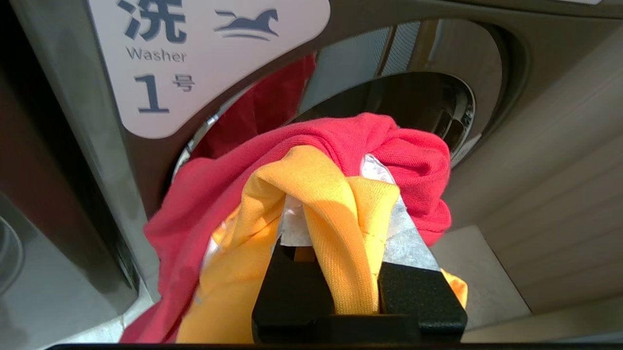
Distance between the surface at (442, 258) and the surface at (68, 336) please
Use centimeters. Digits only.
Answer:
117.3
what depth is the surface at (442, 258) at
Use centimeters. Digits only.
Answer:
119.9
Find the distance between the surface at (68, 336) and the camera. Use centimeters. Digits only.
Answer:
73.0
